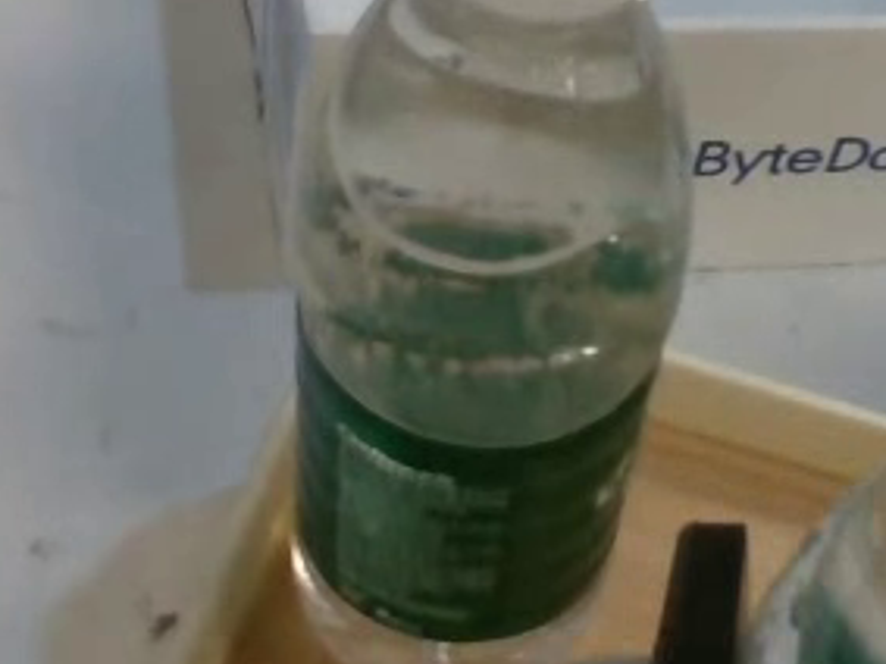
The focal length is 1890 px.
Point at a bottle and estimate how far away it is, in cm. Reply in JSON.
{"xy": [486, 208], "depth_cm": 25.5}
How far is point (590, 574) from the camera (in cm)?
34.2
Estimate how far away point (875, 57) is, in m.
0.396
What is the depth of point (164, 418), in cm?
39.6
